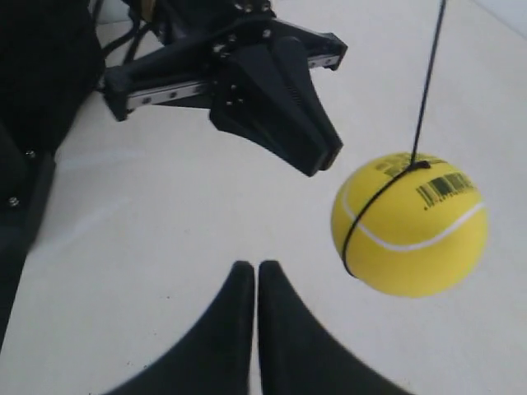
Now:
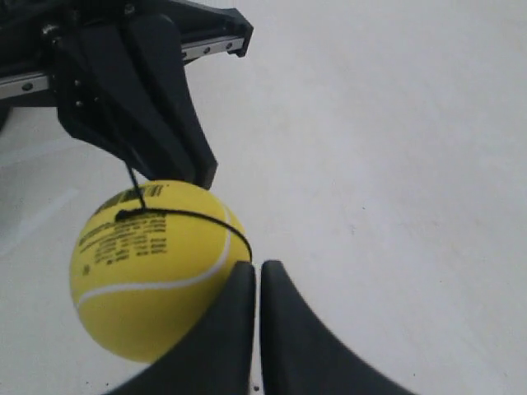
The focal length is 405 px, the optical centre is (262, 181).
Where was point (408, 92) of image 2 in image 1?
[427, 136]
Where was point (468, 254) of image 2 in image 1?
[468, 286]
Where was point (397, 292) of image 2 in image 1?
[401, 312]
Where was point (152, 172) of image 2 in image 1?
moved
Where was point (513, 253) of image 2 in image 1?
[508, 289]
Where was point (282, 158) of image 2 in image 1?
[308, 185]
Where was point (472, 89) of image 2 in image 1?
[486, 139]
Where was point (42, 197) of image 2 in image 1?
[99, 200]
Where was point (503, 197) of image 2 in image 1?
[505, 238]
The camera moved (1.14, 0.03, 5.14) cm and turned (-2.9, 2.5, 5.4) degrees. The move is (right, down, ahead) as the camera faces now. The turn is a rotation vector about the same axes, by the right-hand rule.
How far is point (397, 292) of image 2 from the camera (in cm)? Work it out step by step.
Match in image 1: (401, 312)
Lens distortion: small
With the camera's turn undone = (401, 312) rotated by (2.9, -2.5, -5.4) degrees = (390, 276)
Shift in y = 276 - 292 = -16 px
Pixels from centre = 276 - 181 = 95 px
Depth = (focal length * move down - pixels from centre * move ahead) / shift = (405 * 0.03 - 95 * 5.14) / (-16) = (12.15 - 488.3) / (-16) = -476.15 / (-16) = 29.8 cm
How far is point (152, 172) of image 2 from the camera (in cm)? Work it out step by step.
Match in image 1: it moved, so can't triangulate
Estimated depth ~ 16.4 cm
